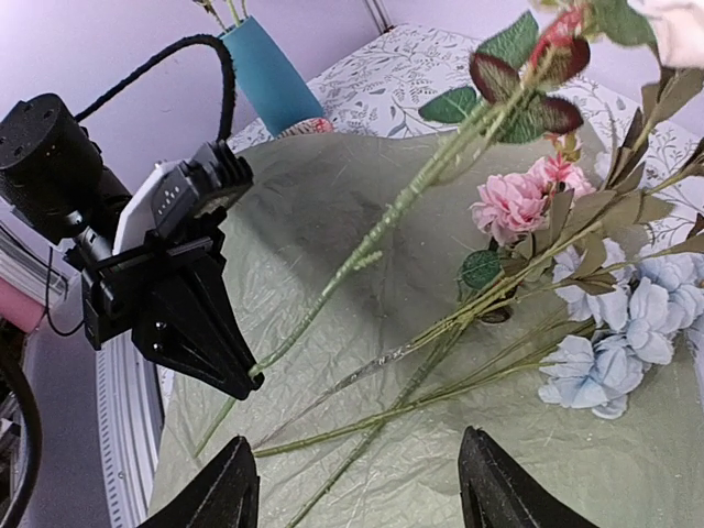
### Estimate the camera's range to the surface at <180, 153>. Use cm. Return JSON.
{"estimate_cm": 76.6}

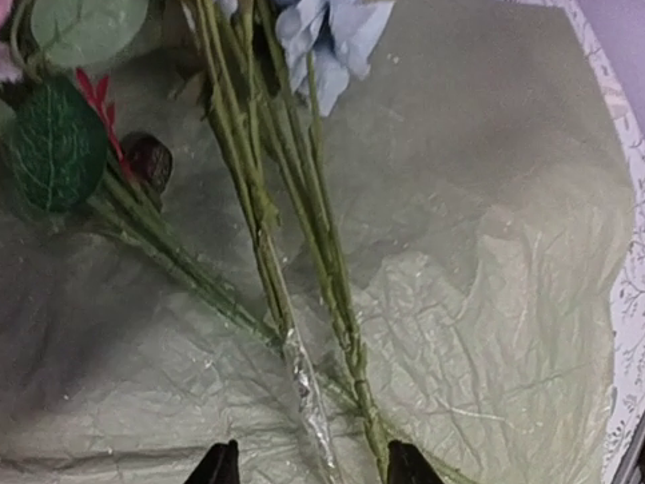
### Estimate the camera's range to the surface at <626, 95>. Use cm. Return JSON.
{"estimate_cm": 40.6}

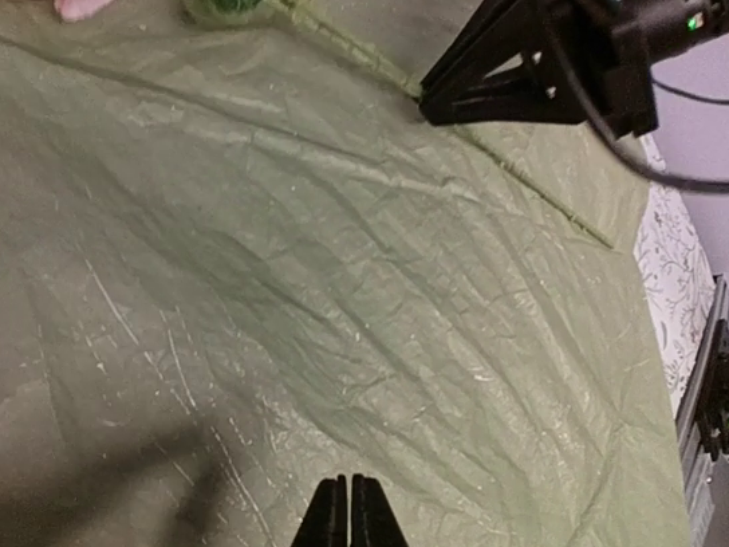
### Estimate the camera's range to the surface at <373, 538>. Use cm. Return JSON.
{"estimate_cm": 6.9}

